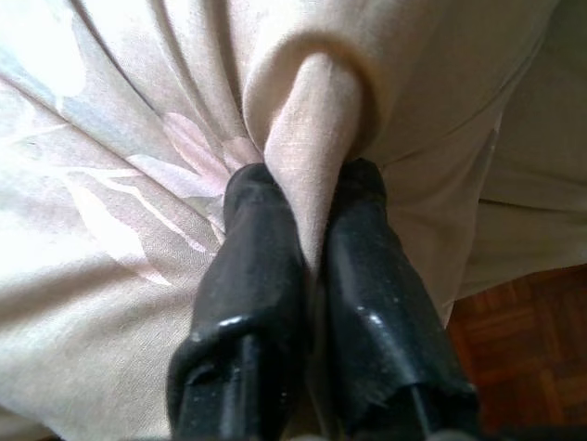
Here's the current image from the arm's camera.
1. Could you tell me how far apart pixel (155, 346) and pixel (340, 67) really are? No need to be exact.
Roughly 8 cm
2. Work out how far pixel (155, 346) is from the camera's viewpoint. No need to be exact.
Roughly 9 cm
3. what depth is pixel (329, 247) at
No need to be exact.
Roughly 6 cm
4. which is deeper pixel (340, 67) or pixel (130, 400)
Pixel (130, 400)
